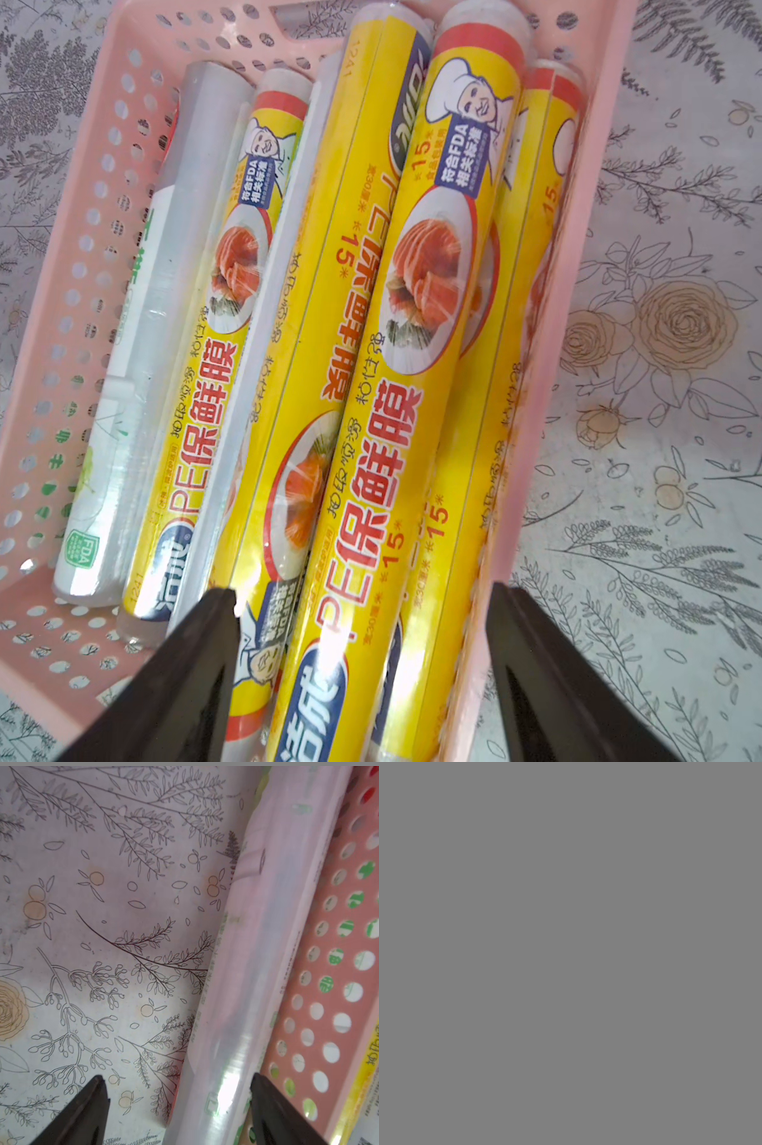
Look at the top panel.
Q: fingertips—the basket located at (555, 296) distance?
A: about 4.2 inches
Q: How far forward must the end effector still travel before its fingertips draw even with the yellow roll located at (416, 330)?
A: about 3.7 inches
Q: Looking at the image, does the yellow roll located at (416, 330) sit to the right of the end effector?
A: yep
Q: I'm the arm. In my wrist camera, how far is the yellow roll located at (416, 330) above or below where I'm pointing?
A: up: 1.1 inches
